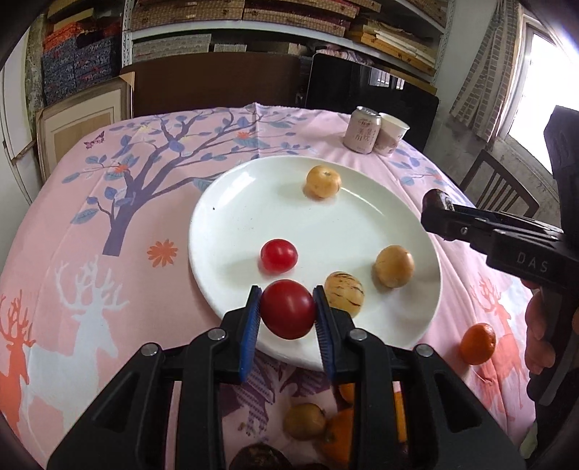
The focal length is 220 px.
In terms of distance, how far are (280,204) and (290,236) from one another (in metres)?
0.047

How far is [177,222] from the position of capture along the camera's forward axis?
22.1 centimetres

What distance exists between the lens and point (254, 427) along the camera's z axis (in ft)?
0.374

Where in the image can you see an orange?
[478,344]

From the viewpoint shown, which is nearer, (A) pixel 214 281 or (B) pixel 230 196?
(A) pixel 214 281

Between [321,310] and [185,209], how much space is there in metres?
0.202

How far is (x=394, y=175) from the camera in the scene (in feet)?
1.256

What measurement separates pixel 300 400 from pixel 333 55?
1.372 metres

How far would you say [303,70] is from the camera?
89.9 cm

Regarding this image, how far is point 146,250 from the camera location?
0.191m

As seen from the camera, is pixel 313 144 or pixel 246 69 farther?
pixel 246 69

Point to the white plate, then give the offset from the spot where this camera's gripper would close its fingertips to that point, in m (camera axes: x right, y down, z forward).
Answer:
(232, 203), offset (-0.058, -0.073, 0.103)

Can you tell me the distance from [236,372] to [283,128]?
0.459 meters

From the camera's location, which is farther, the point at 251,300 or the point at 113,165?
the point at 113,165

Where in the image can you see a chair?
(499, 188)

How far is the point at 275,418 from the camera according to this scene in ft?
0.397

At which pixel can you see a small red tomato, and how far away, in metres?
[279,256], 0.180 metres

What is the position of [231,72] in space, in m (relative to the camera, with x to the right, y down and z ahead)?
(-0.263, -0.788, 0.822)

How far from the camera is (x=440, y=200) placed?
5.45 inches

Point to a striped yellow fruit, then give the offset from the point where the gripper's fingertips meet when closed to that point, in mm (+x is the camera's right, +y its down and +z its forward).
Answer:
(344, 294), offset (41, 4, 19)

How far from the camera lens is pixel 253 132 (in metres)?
0.397

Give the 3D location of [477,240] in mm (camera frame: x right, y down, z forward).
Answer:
(125, 2, 105)
